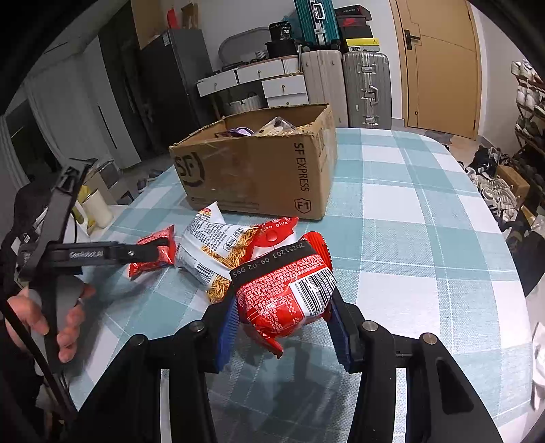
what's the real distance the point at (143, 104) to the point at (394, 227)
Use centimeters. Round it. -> 308
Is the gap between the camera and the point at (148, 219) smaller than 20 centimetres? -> nope
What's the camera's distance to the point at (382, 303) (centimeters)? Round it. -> 17
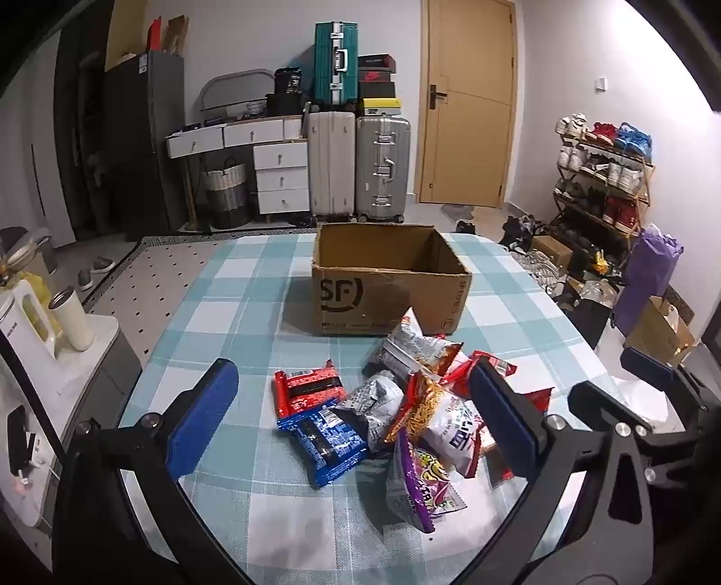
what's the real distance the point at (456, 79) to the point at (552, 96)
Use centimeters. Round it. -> 102
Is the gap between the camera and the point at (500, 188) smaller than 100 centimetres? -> nope
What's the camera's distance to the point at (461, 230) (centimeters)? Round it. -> 215
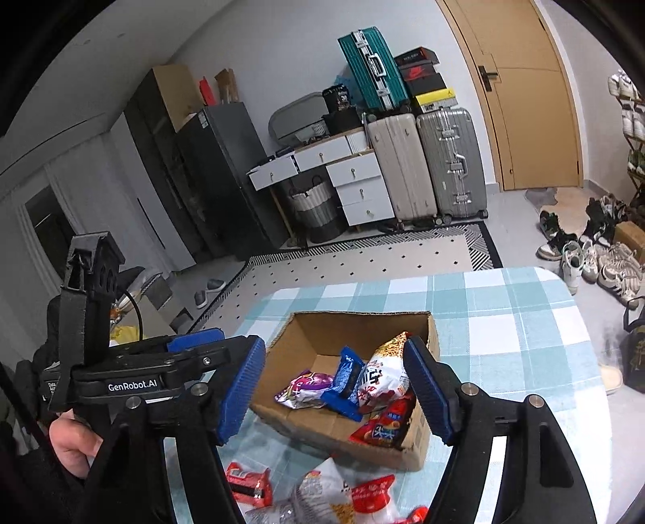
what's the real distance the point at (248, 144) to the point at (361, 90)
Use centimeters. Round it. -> 113
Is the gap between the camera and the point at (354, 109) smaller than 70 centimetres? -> nope
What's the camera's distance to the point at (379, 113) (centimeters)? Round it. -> 160
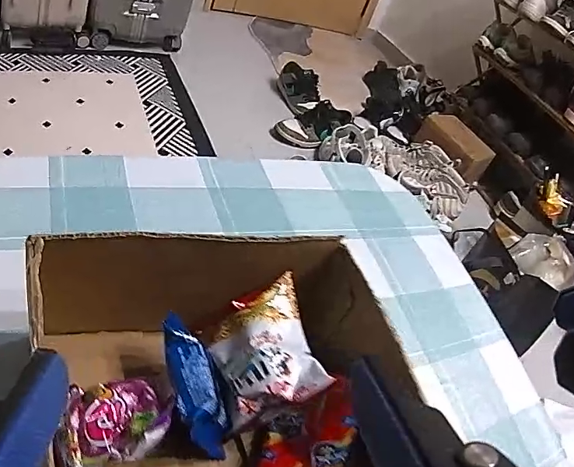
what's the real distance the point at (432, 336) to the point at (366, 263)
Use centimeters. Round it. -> 12
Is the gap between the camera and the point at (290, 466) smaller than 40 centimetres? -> yep
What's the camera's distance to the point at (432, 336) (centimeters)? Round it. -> 52
